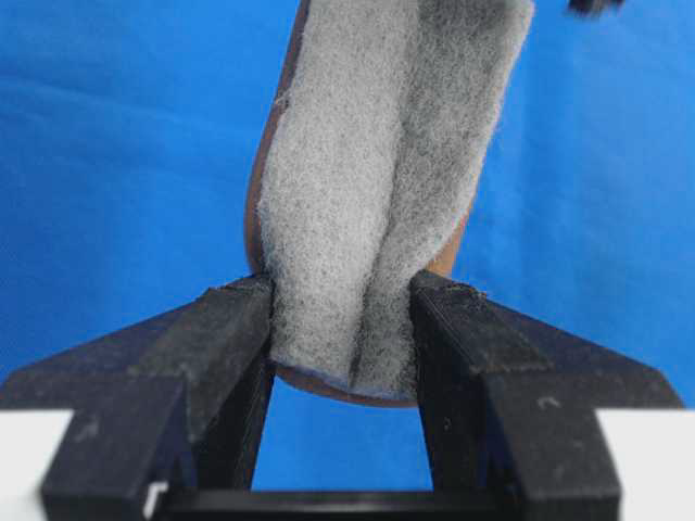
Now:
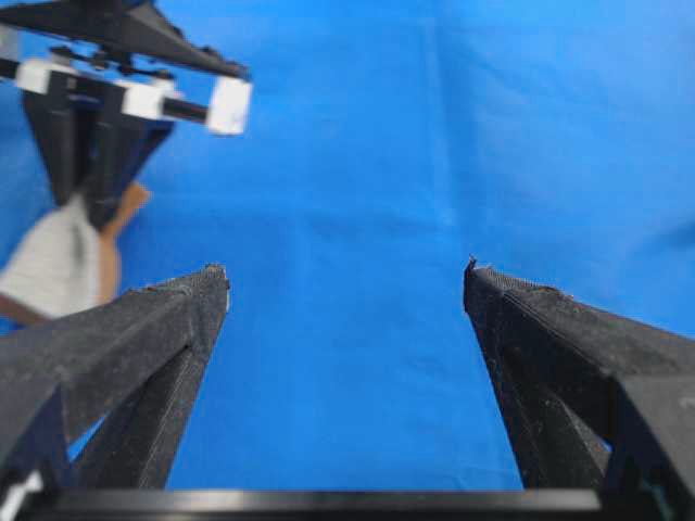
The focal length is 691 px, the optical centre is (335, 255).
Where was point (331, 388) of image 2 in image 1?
[324, 441]
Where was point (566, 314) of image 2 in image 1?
on the gripper
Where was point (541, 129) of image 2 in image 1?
[656, 105]
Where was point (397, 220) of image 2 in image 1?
hidden
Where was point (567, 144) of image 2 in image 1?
[685, 134]
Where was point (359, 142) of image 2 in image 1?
hidden
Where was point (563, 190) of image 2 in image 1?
[666, 203]
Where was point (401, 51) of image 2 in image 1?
out of view
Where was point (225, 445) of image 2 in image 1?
hidden
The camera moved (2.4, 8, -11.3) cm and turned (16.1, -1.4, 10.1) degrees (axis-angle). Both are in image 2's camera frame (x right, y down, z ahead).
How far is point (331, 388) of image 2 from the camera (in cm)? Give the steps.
Match in image 1: (324, 441)
Lens distortion: small
Corrected for the turn = (324, 441) rotated by (-16.1, 1.4, -10.1) degrees = (396, 669)
Disparity in y = 669 - 388 = 281 px
Pixels from centre = 669 - 255 = 414 px
Depth = (focal length * move down - pixels from centre * move ahead) / disparity = (691 * 8 - 414 * (-11.3)) / 281 = (5528 - (-4678.2)) / 281 = 10206.2 / 281 = 36.3 cm
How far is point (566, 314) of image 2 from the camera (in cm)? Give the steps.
Match in image 1: it moves with the camera, so can't triangulate
Depth ~ 12.0 cm
